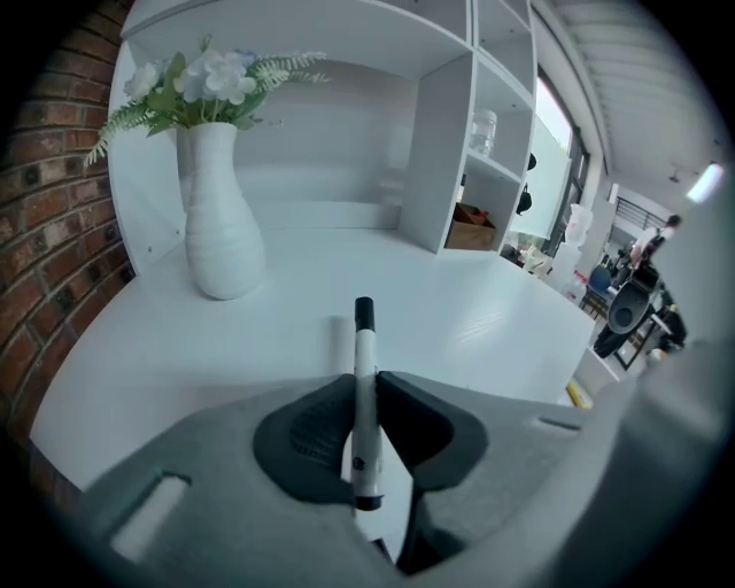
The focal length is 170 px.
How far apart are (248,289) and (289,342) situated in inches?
4.14

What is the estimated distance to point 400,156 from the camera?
1.747ft

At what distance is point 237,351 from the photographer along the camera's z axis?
0.439 feet

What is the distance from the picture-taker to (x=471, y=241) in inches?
16.93

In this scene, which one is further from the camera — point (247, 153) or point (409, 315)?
point (247, 153)

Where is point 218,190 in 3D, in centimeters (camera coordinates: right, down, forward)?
(-15.5, -10.5, 13.3)

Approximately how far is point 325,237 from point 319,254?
0.117 metres

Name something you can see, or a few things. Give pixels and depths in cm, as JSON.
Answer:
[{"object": "pen", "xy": [364, 345], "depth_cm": 12.4}]

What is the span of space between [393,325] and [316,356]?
0.291 feet

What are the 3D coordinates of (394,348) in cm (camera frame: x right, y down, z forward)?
(2.7, 5.8, 16.2)

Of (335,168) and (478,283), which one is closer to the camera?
(478,283)

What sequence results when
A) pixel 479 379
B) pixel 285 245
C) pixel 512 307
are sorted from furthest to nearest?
pixel 285 245 > pixel 512 307 > pixel 479 379

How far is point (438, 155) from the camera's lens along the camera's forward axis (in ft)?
1.138

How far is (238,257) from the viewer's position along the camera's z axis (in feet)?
0.567

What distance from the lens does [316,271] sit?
0.272m

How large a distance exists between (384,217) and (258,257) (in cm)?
44.6

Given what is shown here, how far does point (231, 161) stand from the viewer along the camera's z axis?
13.3cm

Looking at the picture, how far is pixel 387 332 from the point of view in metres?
0.180
